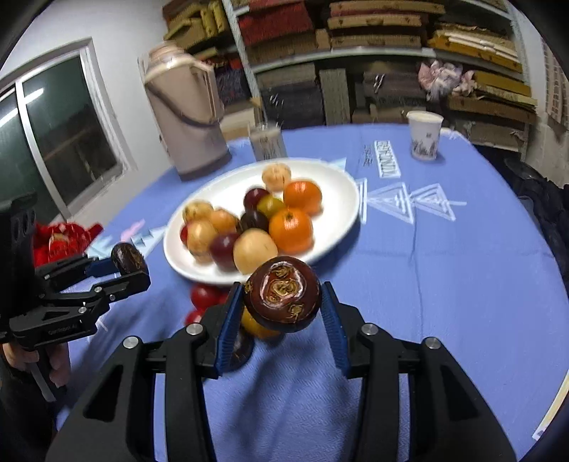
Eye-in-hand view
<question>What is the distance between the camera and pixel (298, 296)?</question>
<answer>10.5 cm.</answer>
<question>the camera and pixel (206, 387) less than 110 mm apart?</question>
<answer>No.</answer>
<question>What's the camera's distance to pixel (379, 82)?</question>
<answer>93.3 cm.</answer>
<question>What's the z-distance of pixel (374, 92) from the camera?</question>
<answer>98.6 cm.</answer>
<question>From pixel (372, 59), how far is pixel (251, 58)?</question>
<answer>74.4 cm.</answer>
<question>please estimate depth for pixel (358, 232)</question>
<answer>23.8 cm.</answer>
